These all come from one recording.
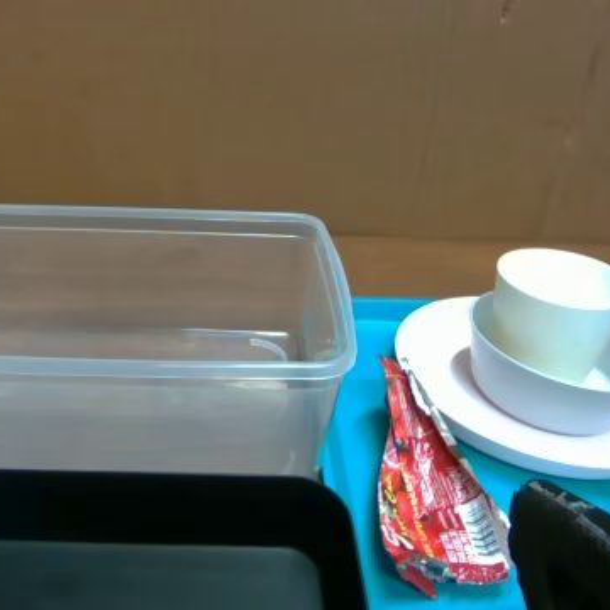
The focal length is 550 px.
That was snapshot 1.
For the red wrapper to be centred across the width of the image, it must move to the left.
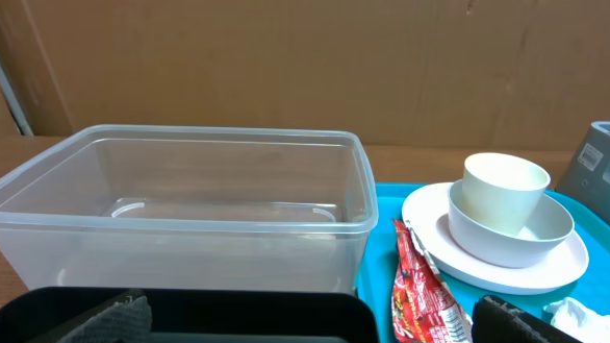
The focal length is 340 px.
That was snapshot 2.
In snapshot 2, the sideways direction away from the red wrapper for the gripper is left.
